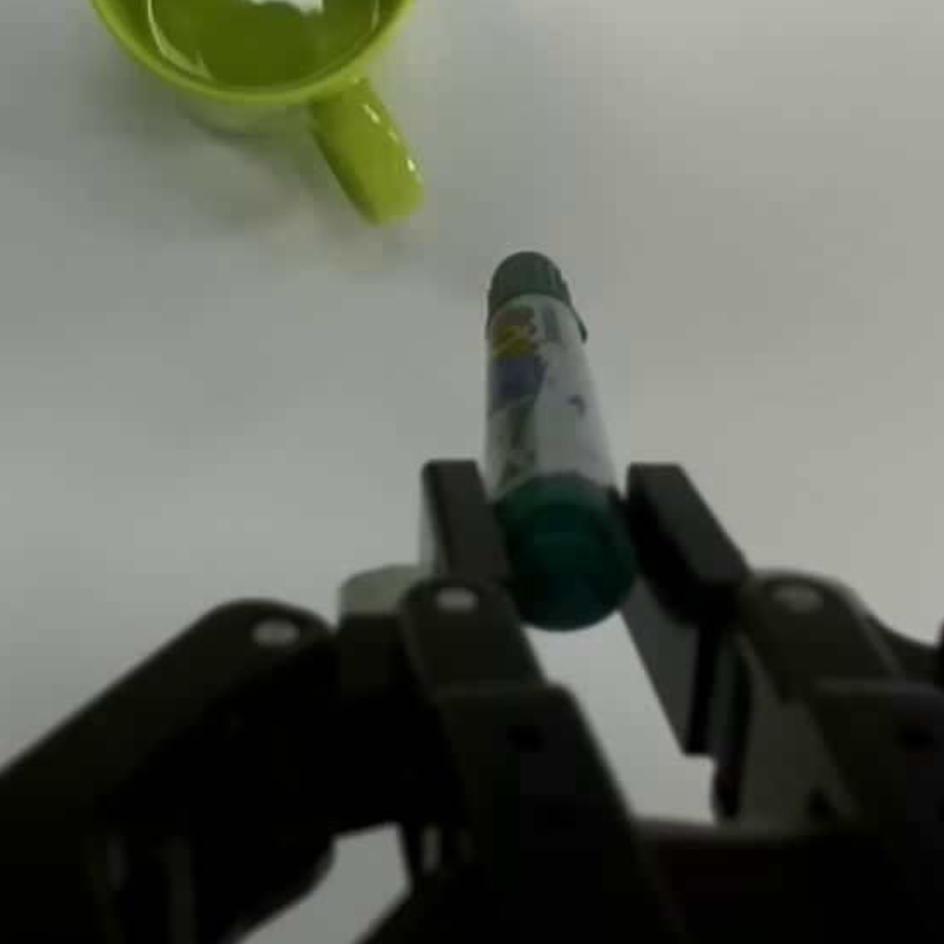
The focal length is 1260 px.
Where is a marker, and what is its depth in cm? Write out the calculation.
Location: (545, 460)
Opposite edges: (485, 453), (601, 429)
Apparent size = sqrt((601 - 485)**2 + (453 - 429)**2) = 118 px
Real size ~ 1.7 cm
Distance = focal length * real size / apparent size = 1260 * 1.7 / 118 = 18.2 cm
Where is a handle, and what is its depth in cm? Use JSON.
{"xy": [354, 130], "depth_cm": 32.2}
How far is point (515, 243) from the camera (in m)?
0.402
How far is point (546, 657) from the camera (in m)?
0.419
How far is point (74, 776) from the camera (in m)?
0.100
